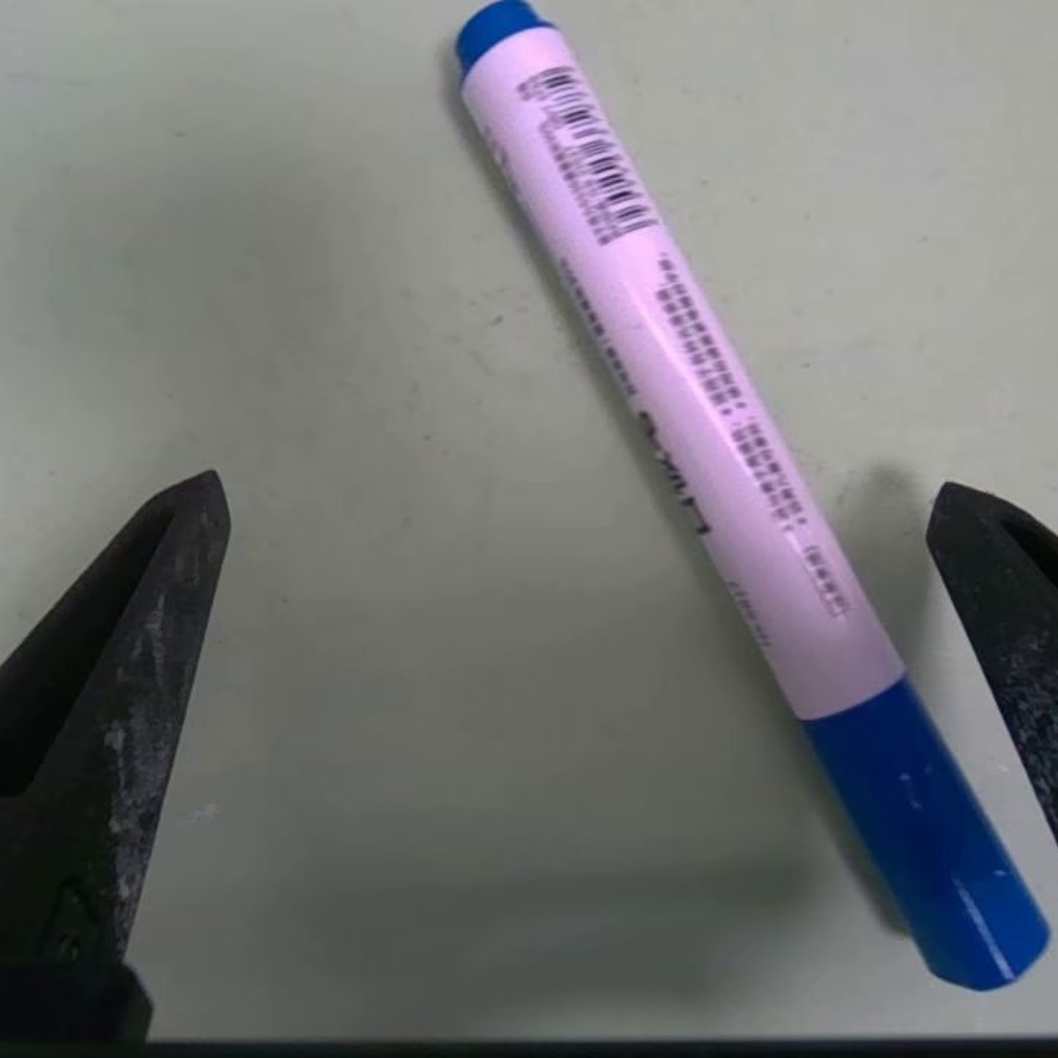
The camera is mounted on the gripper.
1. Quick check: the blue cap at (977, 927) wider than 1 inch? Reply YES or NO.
NO
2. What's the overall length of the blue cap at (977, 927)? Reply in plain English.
Roughly 1.5 inches.
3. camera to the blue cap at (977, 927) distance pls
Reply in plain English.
About 4.7 inches from the camera.
